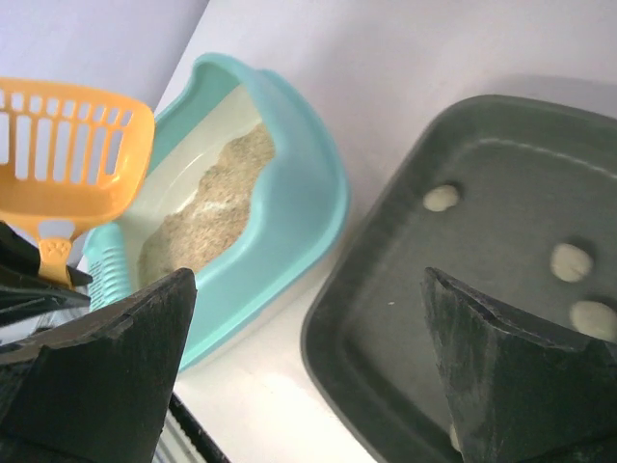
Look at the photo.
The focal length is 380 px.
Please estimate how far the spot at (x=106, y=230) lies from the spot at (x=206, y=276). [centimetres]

About 35 cm apart.

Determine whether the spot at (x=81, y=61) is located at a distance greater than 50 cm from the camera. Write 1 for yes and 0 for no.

1

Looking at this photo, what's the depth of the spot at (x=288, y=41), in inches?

Estimated at 26 in.

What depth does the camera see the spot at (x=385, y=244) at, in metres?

Roughly 0.44 m.

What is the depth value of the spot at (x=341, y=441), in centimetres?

About 42 cm.

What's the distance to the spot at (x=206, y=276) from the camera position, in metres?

Close to 0.38 m.

